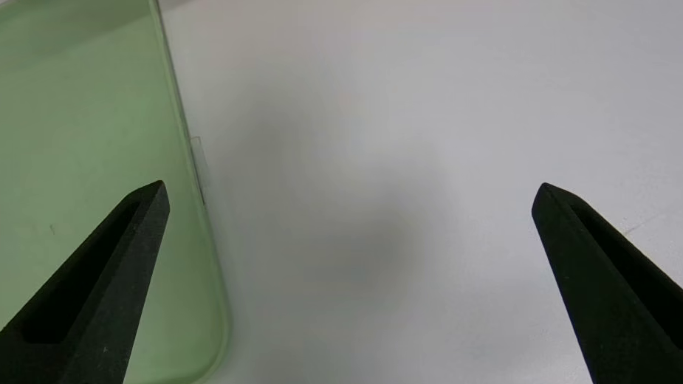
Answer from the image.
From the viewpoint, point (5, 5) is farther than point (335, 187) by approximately 4.8 cm.
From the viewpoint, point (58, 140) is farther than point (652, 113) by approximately 5.6 cm.
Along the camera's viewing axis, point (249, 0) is 29.0 cm out.
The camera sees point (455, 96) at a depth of 26.1 cm.
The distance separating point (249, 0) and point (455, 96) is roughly 13.5 cm.
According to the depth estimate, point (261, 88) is 28.1 cm from the camera.
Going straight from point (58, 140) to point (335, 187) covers 18.5 cm.
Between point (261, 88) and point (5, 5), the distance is 19.4 cm.
